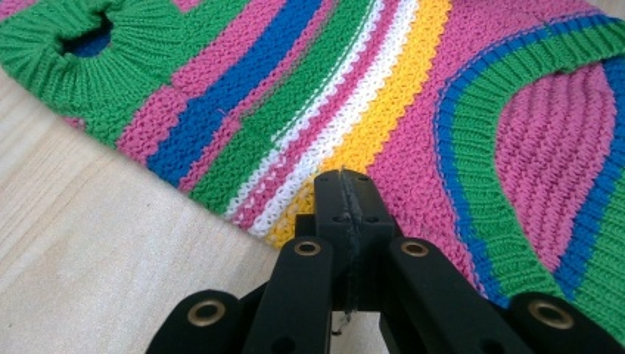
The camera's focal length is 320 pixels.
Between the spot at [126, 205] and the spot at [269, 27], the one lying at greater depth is the spot at [269, 27].
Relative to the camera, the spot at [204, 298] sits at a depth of 5.9 centimetres.
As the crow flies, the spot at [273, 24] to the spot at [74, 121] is 8.7 centimetres.
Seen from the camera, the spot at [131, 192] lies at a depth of 11.6 centimetres.
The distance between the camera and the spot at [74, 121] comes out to 11.9 centimetres.
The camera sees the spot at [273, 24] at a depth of 13.7 centimetres.
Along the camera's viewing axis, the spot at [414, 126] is 12.3 centimetres out.
